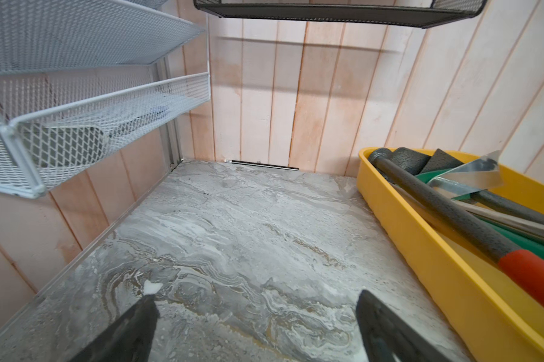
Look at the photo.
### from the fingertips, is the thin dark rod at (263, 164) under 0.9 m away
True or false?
True

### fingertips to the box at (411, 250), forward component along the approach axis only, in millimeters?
122 mm

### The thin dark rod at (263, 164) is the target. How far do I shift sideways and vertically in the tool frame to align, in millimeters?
Right 17 mm / down 89 mm

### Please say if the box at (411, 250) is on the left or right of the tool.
Right

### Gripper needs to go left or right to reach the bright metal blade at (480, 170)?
Right

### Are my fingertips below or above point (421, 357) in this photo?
Above

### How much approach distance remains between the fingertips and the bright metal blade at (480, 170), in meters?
0.247 m

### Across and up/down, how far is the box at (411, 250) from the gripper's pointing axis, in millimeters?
Right 188 mm / down 88 mm

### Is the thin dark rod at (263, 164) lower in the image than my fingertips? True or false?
False

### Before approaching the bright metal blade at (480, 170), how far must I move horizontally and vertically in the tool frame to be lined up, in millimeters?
Right 371 mm / down 43 mm

